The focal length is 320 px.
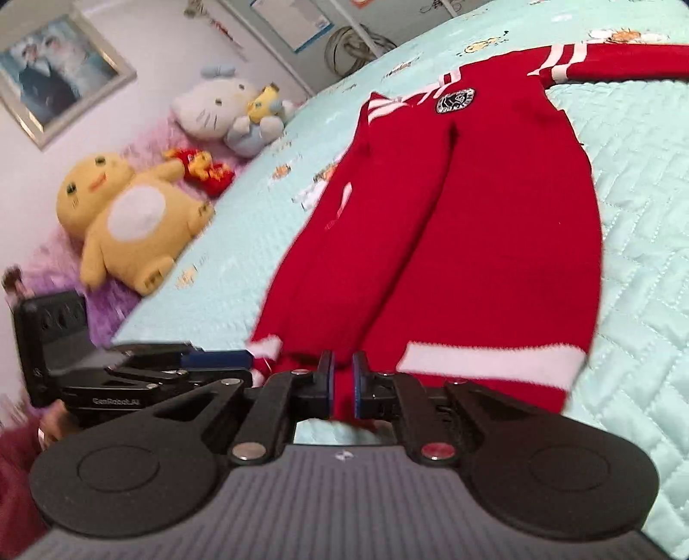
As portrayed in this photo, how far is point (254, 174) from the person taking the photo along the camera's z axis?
41.43 inches

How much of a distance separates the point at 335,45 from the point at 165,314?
7.809 feet

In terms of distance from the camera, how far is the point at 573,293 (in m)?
0.123

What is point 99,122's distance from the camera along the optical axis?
1.140 meters

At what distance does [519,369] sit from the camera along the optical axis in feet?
0.403

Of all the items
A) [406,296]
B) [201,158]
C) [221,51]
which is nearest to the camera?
[406,296]

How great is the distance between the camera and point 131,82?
1.267 m

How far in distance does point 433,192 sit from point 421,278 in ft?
0.277

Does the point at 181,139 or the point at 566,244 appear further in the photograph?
the point at 181,139

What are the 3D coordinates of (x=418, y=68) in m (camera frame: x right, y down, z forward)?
(0.177, -0.518, 0.637)

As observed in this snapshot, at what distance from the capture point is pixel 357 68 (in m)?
2.139

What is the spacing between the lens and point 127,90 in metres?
1.254

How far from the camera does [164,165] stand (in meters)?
1.075

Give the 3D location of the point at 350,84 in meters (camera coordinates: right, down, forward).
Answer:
(0.020, -0.793, 1.112)

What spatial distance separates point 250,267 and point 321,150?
328 mm

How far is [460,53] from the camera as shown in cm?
53.8

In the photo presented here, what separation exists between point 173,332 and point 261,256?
243 millimetres

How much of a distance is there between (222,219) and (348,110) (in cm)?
47.6

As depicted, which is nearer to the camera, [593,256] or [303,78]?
[593,256]

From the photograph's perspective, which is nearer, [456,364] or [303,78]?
[456,364]

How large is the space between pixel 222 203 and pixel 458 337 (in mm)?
1149

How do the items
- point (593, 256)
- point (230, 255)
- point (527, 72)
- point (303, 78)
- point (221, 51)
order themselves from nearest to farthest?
point (593, 256) → point (527, 72) → point (230, 255) → point (221, 51) → point (303, 78)

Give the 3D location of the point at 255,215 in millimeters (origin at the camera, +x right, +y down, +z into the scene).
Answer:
(-190, -142, 651)
